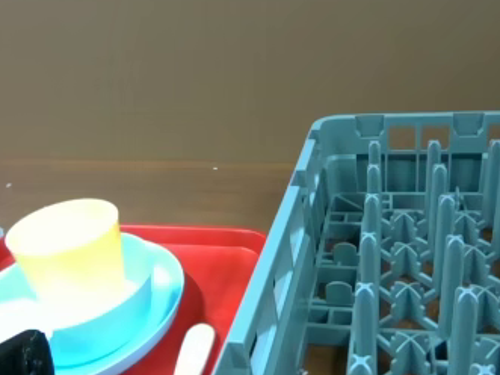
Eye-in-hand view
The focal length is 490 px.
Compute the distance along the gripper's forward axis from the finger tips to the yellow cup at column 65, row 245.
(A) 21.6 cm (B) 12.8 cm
A
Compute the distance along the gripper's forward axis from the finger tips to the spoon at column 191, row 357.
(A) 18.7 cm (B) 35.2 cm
A
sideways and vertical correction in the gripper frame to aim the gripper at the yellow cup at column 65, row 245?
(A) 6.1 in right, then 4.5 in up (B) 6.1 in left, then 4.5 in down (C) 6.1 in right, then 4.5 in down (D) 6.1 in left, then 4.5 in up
B
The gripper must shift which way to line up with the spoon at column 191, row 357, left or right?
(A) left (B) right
A
